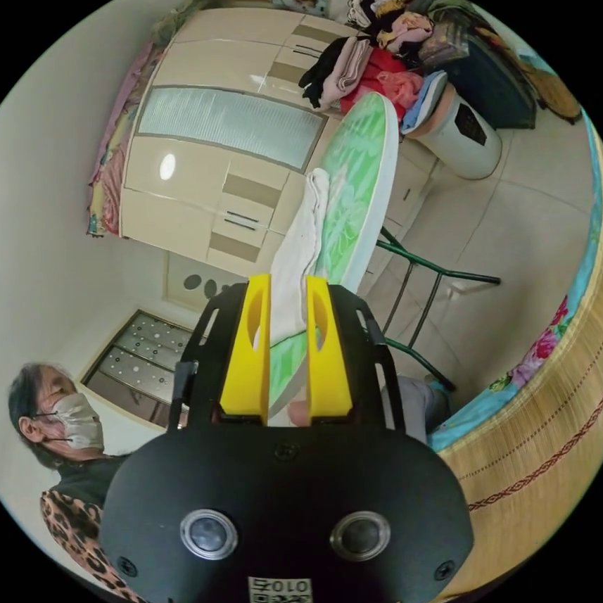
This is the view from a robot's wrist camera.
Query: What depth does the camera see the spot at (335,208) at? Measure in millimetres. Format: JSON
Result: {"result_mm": 297}
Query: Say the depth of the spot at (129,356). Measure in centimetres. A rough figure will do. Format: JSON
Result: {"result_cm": 193}
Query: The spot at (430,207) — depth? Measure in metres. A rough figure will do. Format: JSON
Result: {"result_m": 1.26}
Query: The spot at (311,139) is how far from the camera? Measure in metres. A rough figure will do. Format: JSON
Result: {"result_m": 1.10}
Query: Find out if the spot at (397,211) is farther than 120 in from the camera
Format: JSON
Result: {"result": false}
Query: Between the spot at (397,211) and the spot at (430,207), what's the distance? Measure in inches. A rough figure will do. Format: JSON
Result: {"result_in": 11}
